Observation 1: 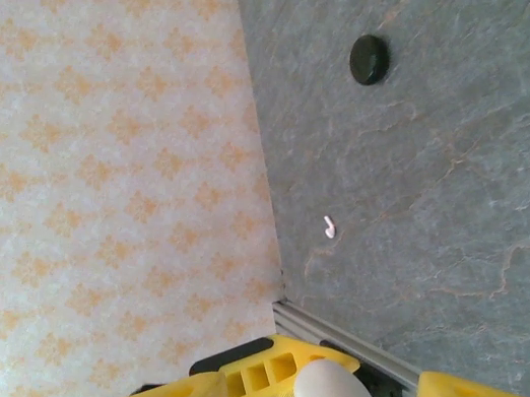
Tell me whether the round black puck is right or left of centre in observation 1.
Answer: right
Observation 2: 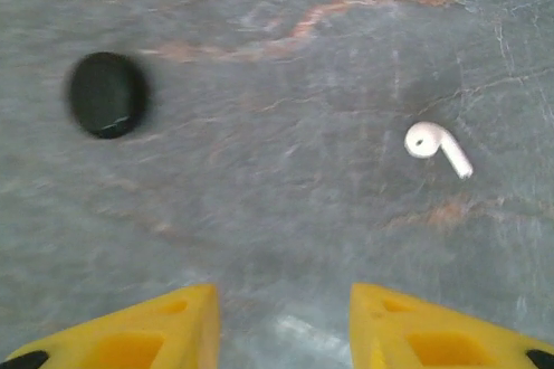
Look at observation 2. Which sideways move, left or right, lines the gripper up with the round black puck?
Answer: left
